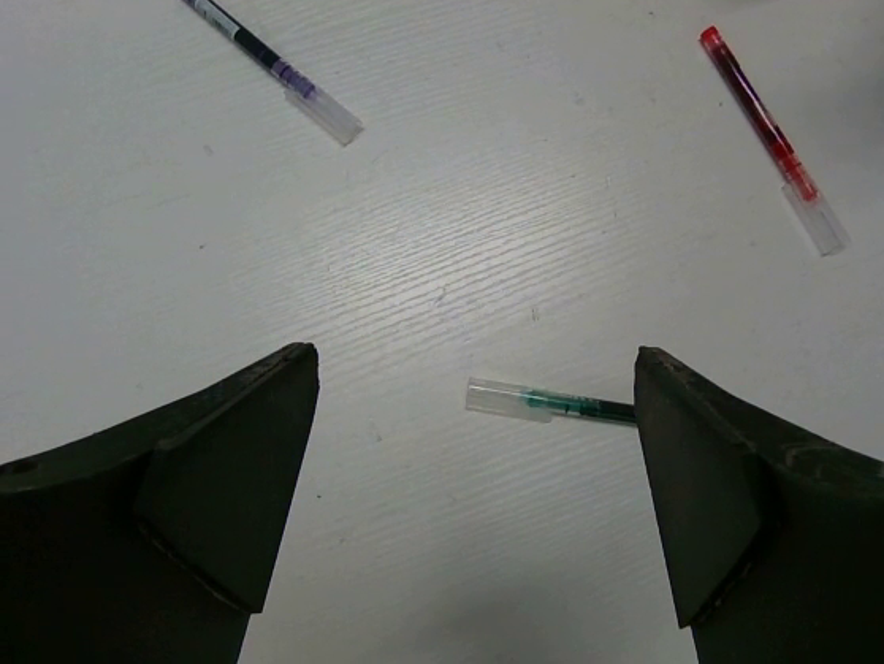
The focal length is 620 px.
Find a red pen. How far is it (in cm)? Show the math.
Pixel: (815, 213)
Edge pixels: (705, 31), (837, 251)
Apparent size = √((837 − 705)² + (251 − 31)²) = 257 px
Real size ≈ 14.3 cm
Distance = focal length × real size ÷ apparent size = 620 × 14.3 ÷ 257 = 34.5 cm
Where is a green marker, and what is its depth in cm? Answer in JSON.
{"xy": [495, 398], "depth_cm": 31.0}
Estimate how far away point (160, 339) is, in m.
0.305
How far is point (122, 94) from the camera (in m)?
0.327
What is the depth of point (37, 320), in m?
0.303
